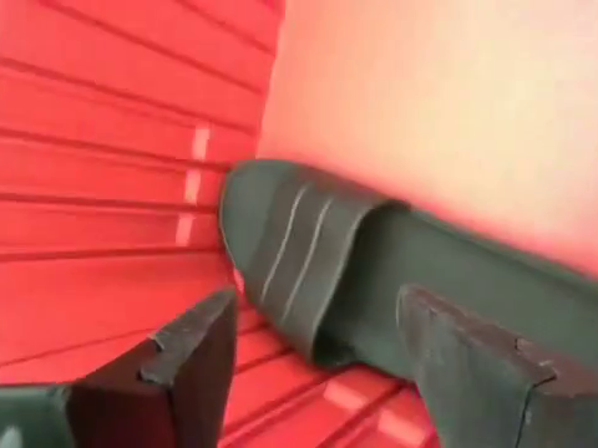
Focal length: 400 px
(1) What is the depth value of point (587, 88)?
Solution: 20.5 cm.
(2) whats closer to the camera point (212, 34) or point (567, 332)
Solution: Point (567, 332).
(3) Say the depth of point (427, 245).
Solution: 22.9 cm.
